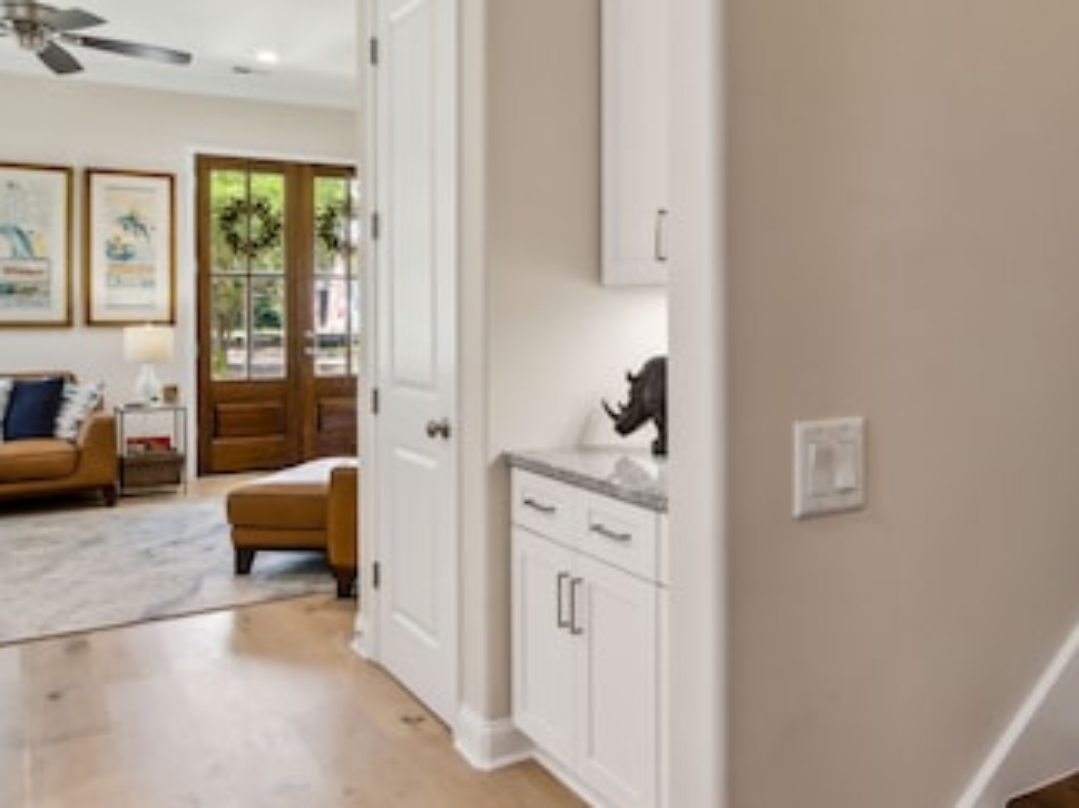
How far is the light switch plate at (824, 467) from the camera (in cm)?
126.0
